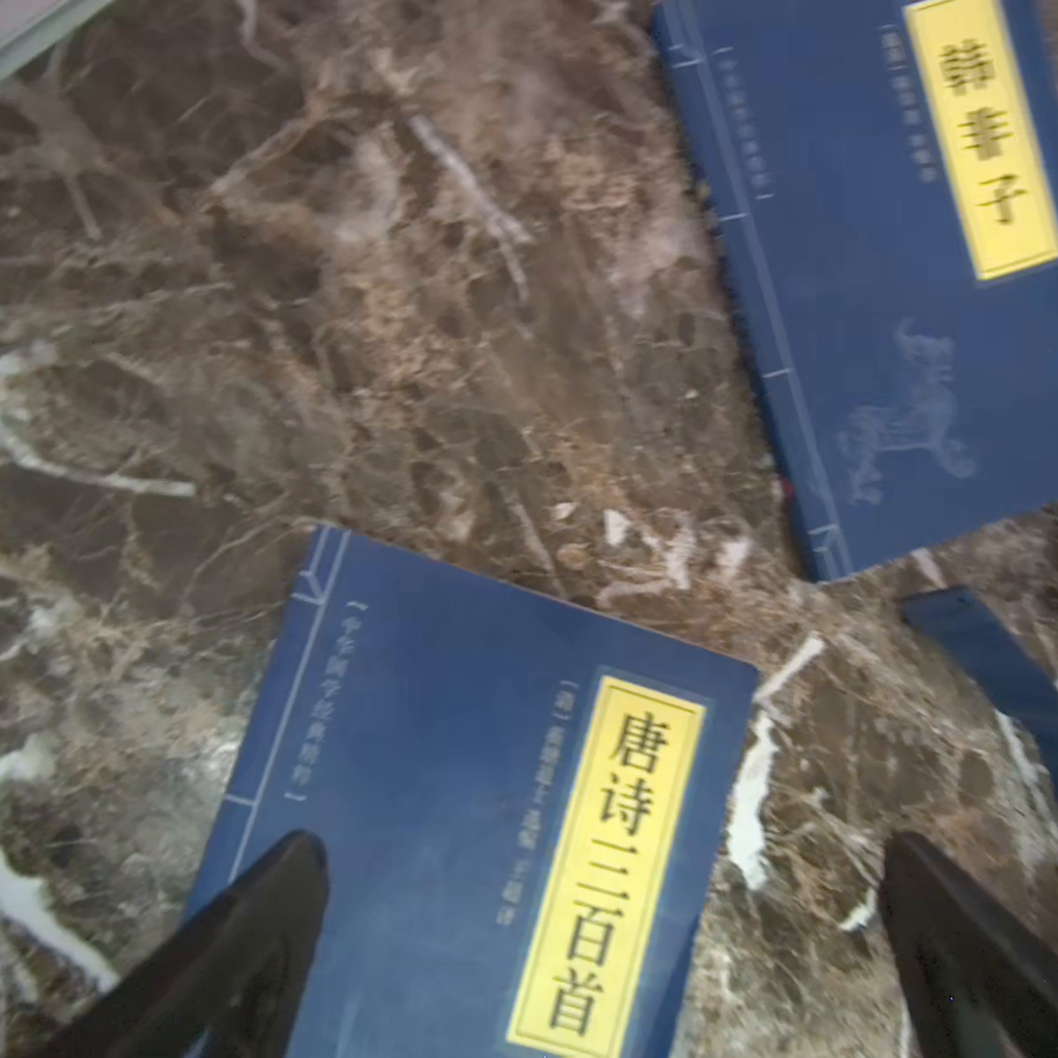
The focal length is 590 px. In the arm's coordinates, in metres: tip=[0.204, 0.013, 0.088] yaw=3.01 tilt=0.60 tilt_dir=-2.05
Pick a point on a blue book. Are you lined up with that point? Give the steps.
Blue book: pixel (875, 122)
Spot straight below the gripper: (533, 751)
Error right in the picture: about 0.113 m
Error up in the picture: about 0.187 m
Picture right, in the arm's axes = (cos(yaw), sin(yaw)) = (cos(3.01), sin(3.01)) = (-0.991, 0.131)
Picture up, in the arm's axes = (-sin(yaw), cos(yaw)) = (-0.131, -0.991)
Move = error right * picture right + error up * picture up = 0.113 * (-0.991, 0.131) + 0.187 * (-0.131, -0.991) = (-0.136, -0.171) m
New position = tip + move = (0.204, 0.013) + (-0.136, -0.171) = (0.068, -0.158) m
Length of the move = sqrt((-0.136)^2 + (-0.171)^2) = 0.218 m
Lined up (within 0.02 m)? 0.218 >= 0.02, so no
